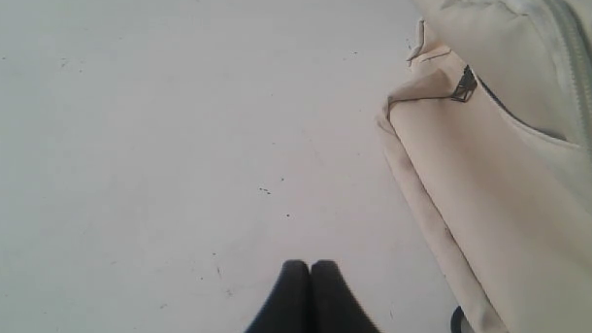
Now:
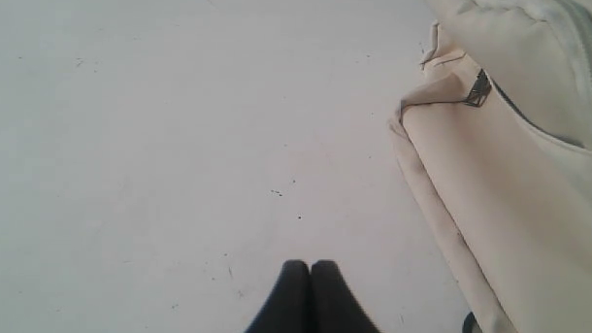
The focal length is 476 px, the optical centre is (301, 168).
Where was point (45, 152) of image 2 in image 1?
[29, 154]
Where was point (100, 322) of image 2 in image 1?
[87, 325]
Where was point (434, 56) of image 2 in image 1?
[420, 52]
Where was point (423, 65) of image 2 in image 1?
[410, 61]
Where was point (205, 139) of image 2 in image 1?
[192, 138]
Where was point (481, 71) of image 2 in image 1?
[467, 67]
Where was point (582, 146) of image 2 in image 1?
[565, 139]
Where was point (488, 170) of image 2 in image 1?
[475, 165]
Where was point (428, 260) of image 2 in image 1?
[416, 256]
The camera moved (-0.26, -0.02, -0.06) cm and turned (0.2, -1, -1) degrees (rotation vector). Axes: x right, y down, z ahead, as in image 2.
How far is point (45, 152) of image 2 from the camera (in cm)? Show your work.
In image 1: (29, 154)
Lens distortion: small
Corrected for the turn = (29, 154) rotated by (-0.2, 1, 1) degrees = (40, 151)
Parallax in x = 40 - 45 = -5 px, too small to triangulate
Estimated depth: about 35.3 cm
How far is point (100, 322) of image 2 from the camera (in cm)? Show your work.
In image 1: (87, 325)
Lens distortion: small
Corrected for the turn = (87, 325) rotated by (-0.2, 1, 1) degrees = (94, 322)
Parallax in x = 94 - 100 = -6 px, too small to triangulate
Estimated depth: about 25.2 cm
